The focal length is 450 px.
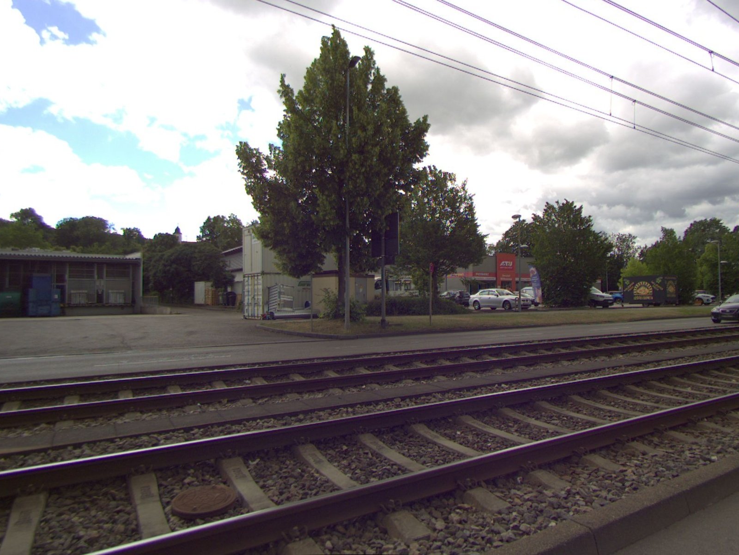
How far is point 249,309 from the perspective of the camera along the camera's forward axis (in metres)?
26.9

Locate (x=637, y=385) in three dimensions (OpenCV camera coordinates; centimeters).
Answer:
(403, 157, 691)

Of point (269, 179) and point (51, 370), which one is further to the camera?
point (269, 179)

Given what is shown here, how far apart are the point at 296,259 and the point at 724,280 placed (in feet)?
177

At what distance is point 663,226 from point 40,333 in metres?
49.5

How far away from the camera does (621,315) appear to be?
89.1ft

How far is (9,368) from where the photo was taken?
30.9 feet

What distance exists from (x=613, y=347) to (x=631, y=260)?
6745 cm

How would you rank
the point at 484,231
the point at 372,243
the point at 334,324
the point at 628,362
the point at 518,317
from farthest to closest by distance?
1. the point at 484,231
2. the point at 518,317
3. the point at 372,243
4. the point at 334,324
5. the point at 628,362

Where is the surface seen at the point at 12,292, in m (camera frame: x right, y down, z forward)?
(-33.26, 1.35, 41.79)

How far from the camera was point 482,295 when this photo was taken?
3245 centimetres

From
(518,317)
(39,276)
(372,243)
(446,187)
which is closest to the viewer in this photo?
(372,243)

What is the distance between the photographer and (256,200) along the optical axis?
17599 mm

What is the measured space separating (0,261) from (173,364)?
4846cm

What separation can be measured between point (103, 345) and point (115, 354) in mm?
2367

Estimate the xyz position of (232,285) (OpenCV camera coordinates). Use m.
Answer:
(-14.39, 0.77, 47.36)

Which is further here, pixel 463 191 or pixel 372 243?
pixel 463 191

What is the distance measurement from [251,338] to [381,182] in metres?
8.52

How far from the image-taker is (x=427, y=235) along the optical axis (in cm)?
2675

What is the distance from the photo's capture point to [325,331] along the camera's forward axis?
16.9m

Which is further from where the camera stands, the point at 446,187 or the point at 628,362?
the point at 446,187

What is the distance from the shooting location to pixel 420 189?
28.0 meters

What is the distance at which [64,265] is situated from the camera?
4792 centimetres
